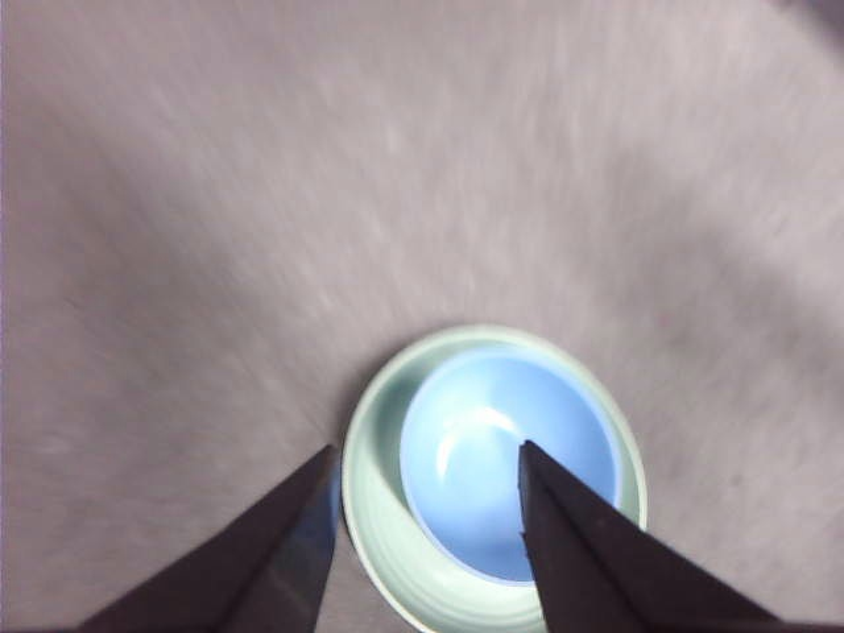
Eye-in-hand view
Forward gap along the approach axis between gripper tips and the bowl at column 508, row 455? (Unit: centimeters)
25.0 centimeters from the fingertips.

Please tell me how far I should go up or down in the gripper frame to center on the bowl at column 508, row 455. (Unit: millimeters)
You'd move 164 millimeters down.

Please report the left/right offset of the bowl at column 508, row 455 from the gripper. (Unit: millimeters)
Just about 52 millimeters to the right.

